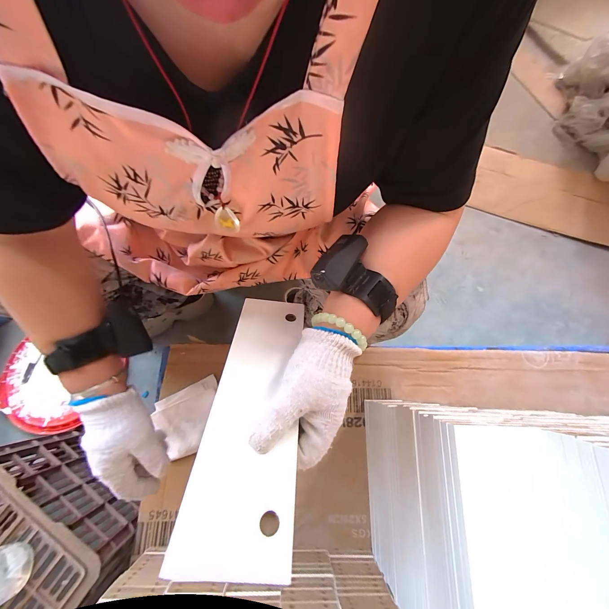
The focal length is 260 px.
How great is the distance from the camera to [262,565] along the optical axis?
0.567 ft

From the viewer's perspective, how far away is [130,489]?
0.311 metres

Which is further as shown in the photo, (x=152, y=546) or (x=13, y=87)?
(x=152, y=546)

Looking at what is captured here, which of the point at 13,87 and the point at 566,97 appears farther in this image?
the point at 566,97

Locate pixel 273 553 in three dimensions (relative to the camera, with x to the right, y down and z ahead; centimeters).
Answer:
(-2.1, 16.8, 17.8)

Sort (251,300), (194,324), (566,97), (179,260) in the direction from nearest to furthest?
1. (251,300)
2. (179,260)
3. (194,324)
4. (566,97)

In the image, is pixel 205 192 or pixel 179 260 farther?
pixel 179 260

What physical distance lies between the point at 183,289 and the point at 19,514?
1.401ft

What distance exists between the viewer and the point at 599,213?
91.4 centimetres

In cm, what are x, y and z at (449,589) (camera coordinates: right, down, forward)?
(14.1, 27.6, 25.5)

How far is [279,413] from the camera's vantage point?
22.3cm

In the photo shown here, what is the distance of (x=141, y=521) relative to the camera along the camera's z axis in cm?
48.9

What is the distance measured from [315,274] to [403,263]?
0.099 m

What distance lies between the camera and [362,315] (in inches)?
10.50

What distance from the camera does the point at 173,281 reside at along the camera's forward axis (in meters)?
0.395

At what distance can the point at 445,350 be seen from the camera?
2.054 feet

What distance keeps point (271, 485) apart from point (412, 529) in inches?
10.08

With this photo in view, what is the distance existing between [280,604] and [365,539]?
20.1cm

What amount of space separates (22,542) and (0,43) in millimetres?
609

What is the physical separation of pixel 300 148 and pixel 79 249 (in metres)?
0.297

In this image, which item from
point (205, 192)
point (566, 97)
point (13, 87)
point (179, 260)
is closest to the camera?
point (13, 87)

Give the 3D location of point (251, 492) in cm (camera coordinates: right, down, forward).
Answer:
(-4.1, 14.4, 20.2)

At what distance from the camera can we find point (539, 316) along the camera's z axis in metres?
0.838
